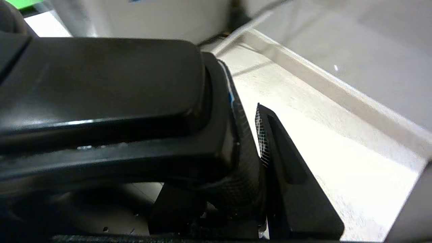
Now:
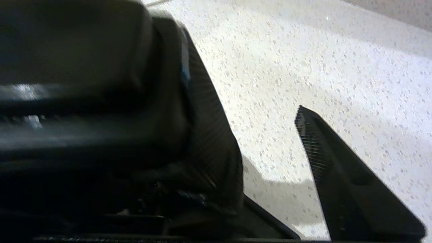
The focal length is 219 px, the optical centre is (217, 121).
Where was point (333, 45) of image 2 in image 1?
[322, 135]
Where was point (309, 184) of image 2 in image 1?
hidden
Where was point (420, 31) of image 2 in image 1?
[381, 134]
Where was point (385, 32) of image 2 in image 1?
[358, 131]
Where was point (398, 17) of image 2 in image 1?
[368, 121]
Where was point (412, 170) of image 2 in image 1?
[356, 230]
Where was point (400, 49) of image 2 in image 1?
[366, 146]
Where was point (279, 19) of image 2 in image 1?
[290, 110]
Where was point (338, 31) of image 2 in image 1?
[327, 125]
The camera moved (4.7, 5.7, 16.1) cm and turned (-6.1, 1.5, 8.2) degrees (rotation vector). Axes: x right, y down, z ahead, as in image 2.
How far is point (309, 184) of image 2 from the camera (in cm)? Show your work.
Same point in image 1: hidden, so can't triangulate
Depth ≈ 20.6 cm
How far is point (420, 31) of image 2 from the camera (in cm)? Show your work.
Same point in image 1: (381, 134)
Lens distortion: small
With the camera's turn undone = (381, 134) rotated by (6.1, -1.5, -8.2) degrees = (372, 88)
Parallax in y = 88 − 31 = 57 px
Pixels from centre = 88 − 121 = -33 px
Depth = (focal length × move down − pixels from centre × move ahead) ÷ parallax = (219 × 5.7 − (-33) × 16.1) ÷ 57 = (1248.3 − (-531.3)) ÷ 57 = 1779.6 ÷ 57 = 31.2 cm
